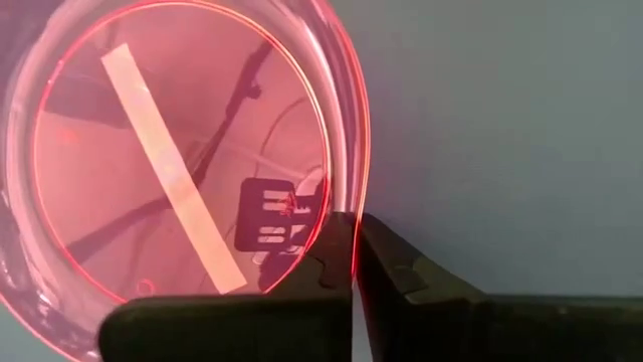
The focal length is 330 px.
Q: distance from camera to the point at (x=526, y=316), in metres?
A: ~0.035 metres
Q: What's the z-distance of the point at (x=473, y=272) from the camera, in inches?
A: ~3.6 inches
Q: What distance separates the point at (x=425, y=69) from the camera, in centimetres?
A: ~9.6 centimetres
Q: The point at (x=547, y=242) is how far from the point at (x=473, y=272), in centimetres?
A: ~2.0 centimetres
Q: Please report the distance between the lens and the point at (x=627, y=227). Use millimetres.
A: ~78 millimetres
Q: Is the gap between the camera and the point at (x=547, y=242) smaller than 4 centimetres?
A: No
